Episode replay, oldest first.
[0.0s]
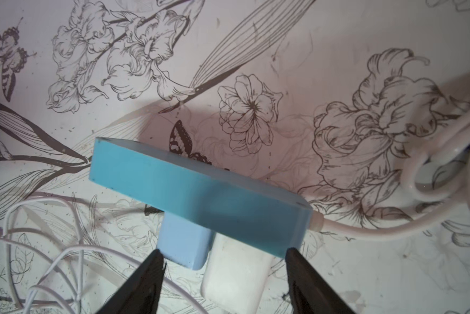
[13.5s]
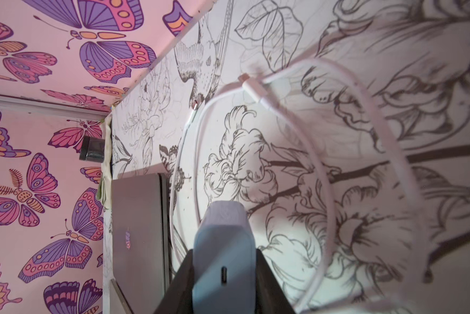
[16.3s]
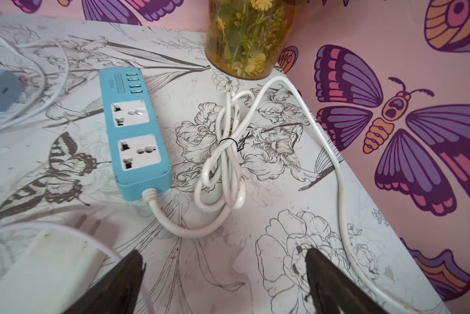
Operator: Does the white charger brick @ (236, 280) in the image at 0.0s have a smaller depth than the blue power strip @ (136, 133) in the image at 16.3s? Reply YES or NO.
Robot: YES
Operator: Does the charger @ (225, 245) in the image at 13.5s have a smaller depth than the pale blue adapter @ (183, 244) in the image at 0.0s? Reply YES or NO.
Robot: YES
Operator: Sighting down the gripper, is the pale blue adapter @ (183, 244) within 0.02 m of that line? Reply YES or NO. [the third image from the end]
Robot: NO
